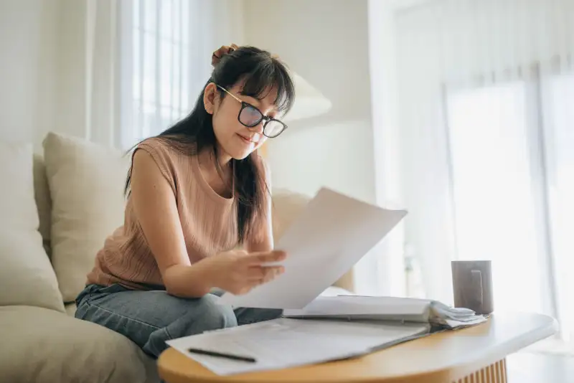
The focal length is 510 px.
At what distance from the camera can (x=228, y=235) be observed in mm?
1171

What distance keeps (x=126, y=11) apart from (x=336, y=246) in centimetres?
179

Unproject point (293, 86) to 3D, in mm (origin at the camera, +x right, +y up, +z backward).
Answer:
(14, 235, -1141)

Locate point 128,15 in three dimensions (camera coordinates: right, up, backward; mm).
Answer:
(-667, 743, -2152)

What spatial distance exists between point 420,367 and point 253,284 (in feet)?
0.81

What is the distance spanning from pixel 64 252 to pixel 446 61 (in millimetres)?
2074

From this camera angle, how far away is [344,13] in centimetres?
249

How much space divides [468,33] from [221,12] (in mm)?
1260

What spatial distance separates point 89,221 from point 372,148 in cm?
134

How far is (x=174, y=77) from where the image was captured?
235cm

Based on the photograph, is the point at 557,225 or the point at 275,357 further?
the point at 557,225

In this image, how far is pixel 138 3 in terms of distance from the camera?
2217mm

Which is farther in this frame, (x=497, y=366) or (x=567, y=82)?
(x=567, y=82)

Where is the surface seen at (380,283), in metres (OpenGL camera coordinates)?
(0.43, -0.42, -2.35)

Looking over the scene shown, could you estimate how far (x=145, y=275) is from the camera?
3.46 ft

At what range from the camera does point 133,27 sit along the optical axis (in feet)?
7.16

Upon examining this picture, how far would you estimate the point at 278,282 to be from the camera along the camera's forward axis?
74 centimetres

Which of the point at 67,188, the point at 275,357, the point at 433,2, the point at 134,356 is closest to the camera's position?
the point at 275,357

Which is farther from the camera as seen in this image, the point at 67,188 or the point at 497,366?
the point at 67,188

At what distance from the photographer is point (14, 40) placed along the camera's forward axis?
5.95 feet

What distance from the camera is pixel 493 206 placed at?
2.46 meters

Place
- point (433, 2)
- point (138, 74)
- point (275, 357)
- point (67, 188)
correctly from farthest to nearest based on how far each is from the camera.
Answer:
point (433, 2), point (138, 74), point (67, 188), point (275, 357)

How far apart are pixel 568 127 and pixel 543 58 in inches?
13.7
